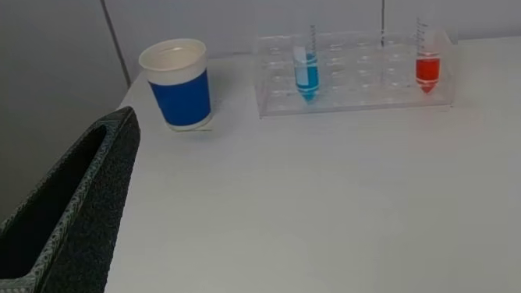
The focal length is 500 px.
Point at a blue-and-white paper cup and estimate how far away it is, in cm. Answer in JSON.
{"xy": [177, 83], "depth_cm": 57.5}
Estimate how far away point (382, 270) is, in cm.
43.1
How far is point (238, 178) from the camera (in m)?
0.544
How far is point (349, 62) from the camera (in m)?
0.697
